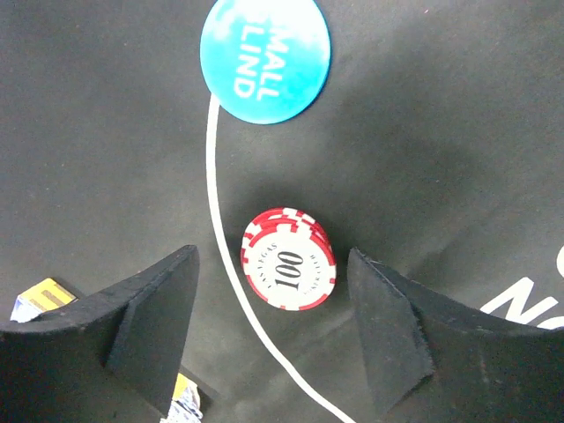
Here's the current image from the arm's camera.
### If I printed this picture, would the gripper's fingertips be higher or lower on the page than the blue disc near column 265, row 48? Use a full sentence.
The gripper's fingertips are lower in the picture.

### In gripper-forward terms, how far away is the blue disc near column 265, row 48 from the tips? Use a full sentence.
The approach depth from the fingertips to the blue disc near column 265, row 48 is about 2in.

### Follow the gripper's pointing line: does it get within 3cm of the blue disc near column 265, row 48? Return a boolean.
false

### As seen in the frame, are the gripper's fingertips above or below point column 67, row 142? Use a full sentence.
In the frame, the gripper's fingertips are below point column 67, row 142.

